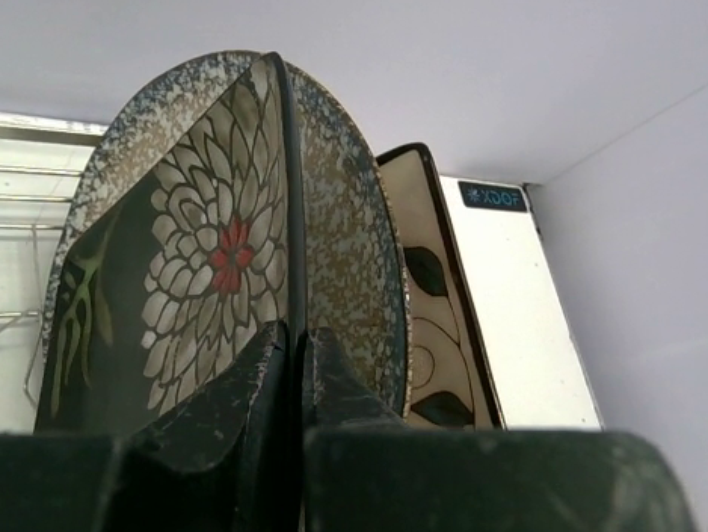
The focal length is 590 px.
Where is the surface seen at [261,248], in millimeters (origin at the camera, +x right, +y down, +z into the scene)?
(-28, -5, 176)

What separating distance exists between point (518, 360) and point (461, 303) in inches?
14.77

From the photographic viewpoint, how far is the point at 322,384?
10.0cm

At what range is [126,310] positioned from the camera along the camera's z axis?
0.778 feet

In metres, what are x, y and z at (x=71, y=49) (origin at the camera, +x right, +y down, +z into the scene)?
(-0.193, -0.148, 0.394)

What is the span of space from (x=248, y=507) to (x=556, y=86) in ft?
1.891

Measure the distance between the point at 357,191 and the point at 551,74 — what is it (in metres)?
0.398

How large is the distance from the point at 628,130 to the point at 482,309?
0.892 ft

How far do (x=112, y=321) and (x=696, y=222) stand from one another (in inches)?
24.04

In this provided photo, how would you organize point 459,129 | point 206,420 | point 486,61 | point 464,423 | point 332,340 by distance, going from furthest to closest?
1. point 459,129
2. point 486,61
3. point 464,423
4. point 332,340
5. point 206,420

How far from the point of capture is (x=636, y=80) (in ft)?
1.947

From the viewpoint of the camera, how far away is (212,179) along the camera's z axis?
8.06 inches

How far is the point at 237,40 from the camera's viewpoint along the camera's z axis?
1.383 ft

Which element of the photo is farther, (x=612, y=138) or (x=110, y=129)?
(x=612, y=138)

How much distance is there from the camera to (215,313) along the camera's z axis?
0.194 metres

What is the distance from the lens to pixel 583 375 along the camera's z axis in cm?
68.8

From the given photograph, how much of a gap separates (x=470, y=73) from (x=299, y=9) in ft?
0.596

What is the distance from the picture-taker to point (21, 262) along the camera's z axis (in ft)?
1.284

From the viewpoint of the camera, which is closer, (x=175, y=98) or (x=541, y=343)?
(x=175, y=98)

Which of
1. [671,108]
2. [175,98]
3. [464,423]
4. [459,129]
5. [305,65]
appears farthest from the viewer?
[671,108]

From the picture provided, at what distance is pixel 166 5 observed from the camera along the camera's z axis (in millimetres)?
377

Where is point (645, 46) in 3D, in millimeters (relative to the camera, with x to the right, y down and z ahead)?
(258, -195, 539)

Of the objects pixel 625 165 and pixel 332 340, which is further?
pixel 625 165
